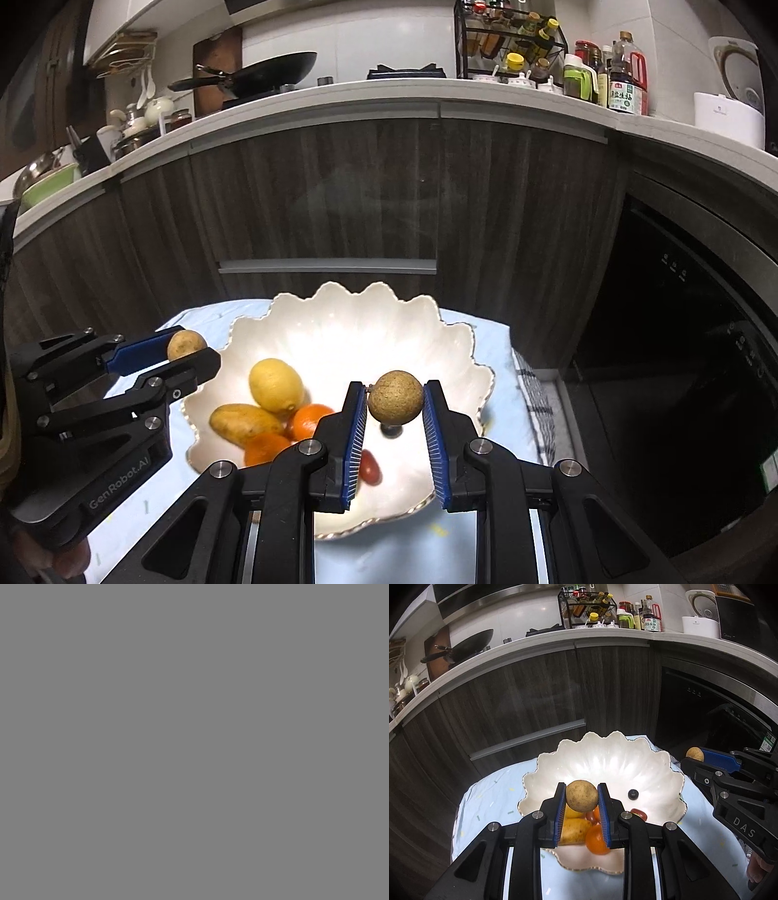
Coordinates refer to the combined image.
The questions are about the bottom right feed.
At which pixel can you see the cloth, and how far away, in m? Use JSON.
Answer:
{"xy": [491, 797], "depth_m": 0.305}

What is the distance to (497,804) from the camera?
289 millimetres

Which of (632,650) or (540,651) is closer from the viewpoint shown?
(540,651)

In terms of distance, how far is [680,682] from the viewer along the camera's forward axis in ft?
1.604

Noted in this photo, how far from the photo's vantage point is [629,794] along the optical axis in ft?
0.873

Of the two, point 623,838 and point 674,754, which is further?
point 674,754

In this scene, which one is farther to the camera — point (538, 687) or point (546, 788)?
point (538, 687)

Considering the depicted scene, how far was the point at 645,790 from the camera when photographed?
27.1 cm

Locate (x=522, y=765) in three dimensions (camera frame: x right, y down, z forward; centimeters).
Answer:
(-16.5, 4.3, 39.2)

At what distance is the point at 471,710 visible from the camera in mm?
462

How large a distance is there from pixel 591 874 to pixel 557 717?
1.840 ft

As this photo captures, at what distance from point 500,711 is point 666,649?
0.756m

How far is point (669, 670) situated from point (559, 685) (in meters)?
0.489

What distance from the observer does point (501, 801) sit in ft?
0.970

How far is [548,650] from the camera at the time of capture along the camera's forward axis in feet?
1.438

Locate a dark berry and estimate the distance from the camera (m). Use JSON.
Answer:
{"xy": [633, 794], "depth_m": 0.262}

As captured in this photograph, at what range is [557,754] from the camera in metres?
0.324

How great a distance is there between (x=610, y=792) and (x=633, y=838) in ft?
0.780

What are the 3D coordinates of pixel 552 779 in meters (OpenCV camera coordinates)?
(-0.060, 0.063, 0.302)

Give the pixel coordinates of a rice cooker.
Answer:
(700, 615)
